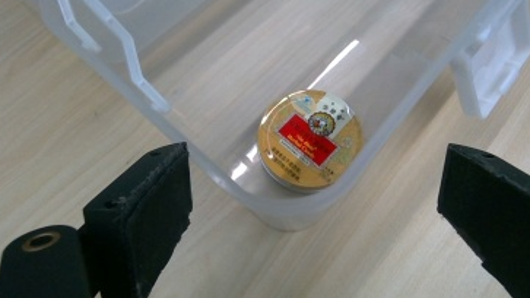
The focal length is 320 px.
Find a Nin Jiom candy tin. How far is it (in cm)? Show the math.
Pixel: (310, 136)
Edge pixels: (271, 175), (345, 102)
Size in pixels = sqrt((345 - 271)^2 + (175 - 102)^2) = 104 px
True size: about 7.1 cm
Depth = focal length * true size / size in pixels = 320 * 7.1 / 104 = 21.8 cm
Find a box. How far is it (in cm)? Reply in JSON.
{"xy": [209, 38], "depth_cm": 27.7}
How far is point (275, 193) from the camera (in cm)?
22.0
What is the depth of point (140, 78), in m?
0.145
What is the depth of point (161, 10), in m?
0.291
